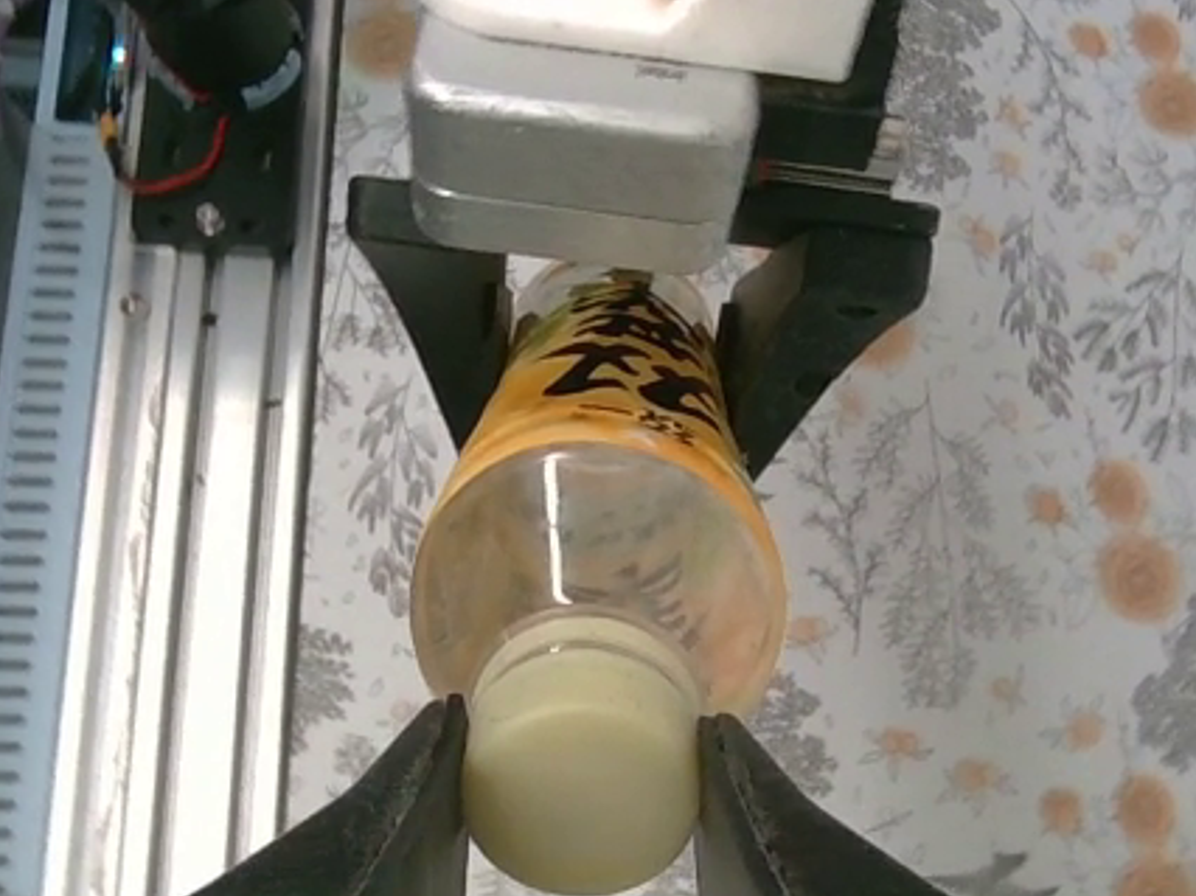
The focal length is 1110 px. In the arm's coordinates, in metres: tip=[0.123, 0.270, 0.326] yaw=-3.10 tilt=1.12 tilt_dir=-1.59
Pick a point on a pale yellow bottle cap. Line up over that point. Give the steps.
Pale yellow bottle cap: at (582, 768)
Spot straight below the gripper: (587, 733)
Offset right in the picture: about -0.002 m
Offset up in the picture: about -0.006 m
Picture right, in the arm's axes = (cos(yaw), sin(yaw)) = (cos(-3.10), sin(-3.10)) = (-0.999, -0.042)
Picture up, in the arm's axes = (-sin(yaw), cos(yaw)) = (0.042, -0.999)
Move = offset right * picture right + offset up * picture up = -0.002 * (-0.999, -0.042) + (-0.006) * (0.042, -0.999) = (0.002, 0.006) m
New position = tip + move = (0.123, 0.270) + (0.002, 0.006) = (0.125, 0.276) m
Length of the move = sqrt(0.002^2 + 0.006^2) = 0.006 m
Lined up before moving (within 0.02 m)? 0.006 < 0.02, so yes
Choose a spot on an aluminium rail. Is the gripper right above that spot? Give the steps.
Aluminium rail: at (122, 481)
Spot straight below the gripper: (587, 733)
Offset right in the picture: about -0.163 m
Offset up in the picture: about 0.142 m
Picture right, in the arm's axes = (cos(yaw), sin(yaw)) = (cos(-3.10), sin(-3.10)) = (-0.999, -0.042)
Picture up, in the arm's axes = (-sin(yaw), cos(yaw)) = (0.042, -0.999)
Move = offset right * picture right + offset up * picture up = -0.163 * (-0.999, -0.042) + 0.142 * (0.042, -0.999) = (0.169, -0.135) m
New position = tip + move = (0.123, 0.270) + (0.169, -0.135) = (0.292, 0.135) m
Length of the move = sqrt(0.169^2 + (-0.135)^2) = 0.216 m
Lined up (within 0.02 m)? 0.216 >= 0.02, so no
